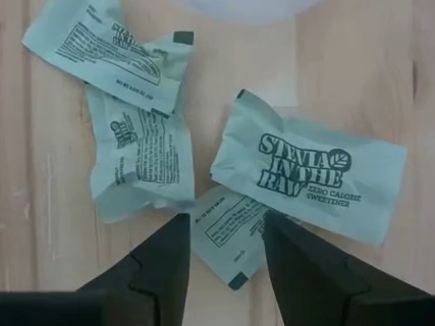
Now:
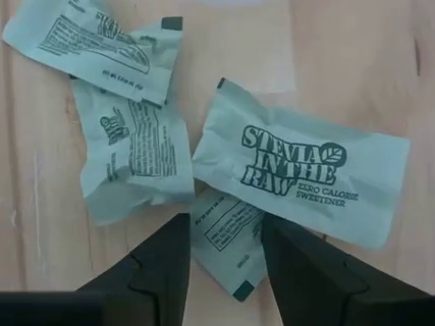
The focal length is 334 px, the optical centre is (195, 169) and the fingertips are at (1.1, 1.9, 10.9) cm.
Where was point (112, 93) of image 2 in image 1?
[123, 101]
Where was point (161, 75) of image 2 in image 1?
[170, 87]
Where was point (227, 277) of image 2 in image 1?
[224, 270]
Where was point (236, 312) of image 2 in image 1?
[230, 300]
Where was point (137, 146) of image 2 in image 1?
[143, 152]
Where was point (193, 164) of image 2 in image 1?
[197, 172]
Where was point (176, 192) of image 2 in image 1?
[178, 198]
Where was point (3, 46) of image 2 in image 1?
[23, 49]
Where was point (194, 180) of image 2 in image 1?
[194, 187]
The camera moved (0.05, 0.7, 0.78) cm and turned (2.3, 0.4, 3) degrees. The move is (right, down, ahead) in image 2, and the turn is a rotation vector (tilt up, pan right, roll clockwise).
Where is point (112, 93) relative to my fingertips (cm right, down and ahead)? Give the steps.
In image 1: (123, 101)
Lens distortion: small
Without the rotation = (123, 101) rotated by (-2.3, -0.4, -3) degrees = (118, 119)
Disparity in y = 119 - 93 = 26 px
Pixels from centre = 119 - 169 = -50 px
Depth = (focal length * move down - pixels from centre * move ahead) / disparity = (334 * 0.7 - (-50) * 0.78) / 26 = (233.8 - (-39)) / 26 = 272.8 / 26 = 10.5 cm
Right of the camera = (x - centre x) * depth / focal length = (112 - 195) * 10.5 / 334 = -2.6 cm
Down from the camera = (y - centre y) * depth / focal length = (93 - 169) * 10.5 / 334 = -2.4 cm
From the fingertips = (right, down, depth) - fingertips = (-2.6, -2.4, 10.5) - (1.1, 1.9, 10.9) = (-3.7, -4.3, -0.4) cm
If I closed now, would that point be between the fingertips? no
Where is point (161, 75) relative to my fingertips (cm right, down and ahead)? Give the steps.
In image 1: (170, 87)
Lens distortion: small
Without the rotation = (170, 87) rotated by (-2.3, -0.4, -3) degrees = (164, 102)
Disparity in y = 102 - 75 = 27 px
Pixels from centre = 102 - 169 = -67 px
Depth = (focal length * move down - pixels from centre * move ahead) / disparity = (334 * 0.7 - (-67) * 0.78) / 27 = (233.8 - (-52.26)) / 27 = 286.06 / 27 = 10.6 cm
Right of the camera = (x - centre x) * depth / focal length = (161 - 195) * 10.6 / 334 = -1.1 cm
Down from the camera = (y - centre y) * depth / focal length = (75 - 169) * 10.6 / 334 = -3.0 cm
From the fingertips = (right, down, depth) - fingertips = (-1.1, -3.0, 10.6) - (1.1, 1.9, 10.9) = (-2.2, -4.9, -0.3) cm
If I closed now, would that point be between the fingertips? no
